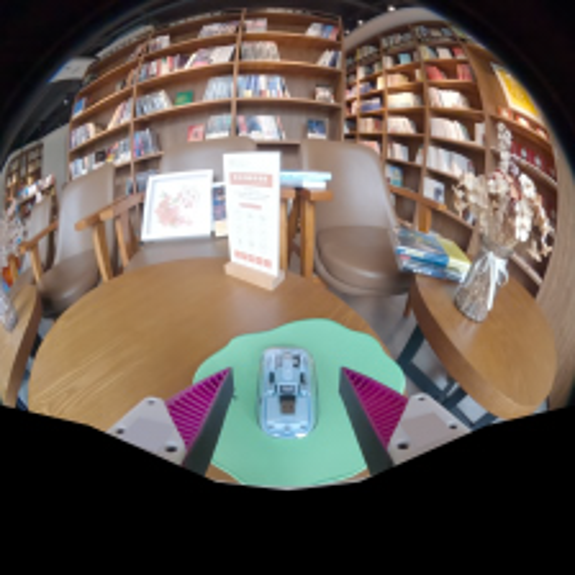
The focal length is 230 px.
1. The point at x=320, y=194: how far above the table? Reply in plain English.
It's 97 mm up.
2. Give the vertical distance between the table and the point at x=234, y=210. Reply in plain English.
Its height is 121 mm.
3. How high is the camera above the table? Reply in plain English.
It's 222 mm up.
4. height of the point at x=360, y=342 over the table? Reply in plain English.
Its height is 0 mm.
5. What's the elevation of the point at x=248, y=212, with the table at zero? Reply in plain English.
It's 121 mm up.
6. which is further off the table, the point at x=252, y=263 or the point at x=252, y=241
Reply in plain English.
It's the point at x=252, y=241.
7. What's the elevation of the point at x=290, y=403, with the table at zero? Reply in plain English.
It's 26 mm up.
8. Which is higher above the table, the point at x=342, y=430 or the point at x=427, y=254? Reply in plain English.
It's the point at x=427, y=254.
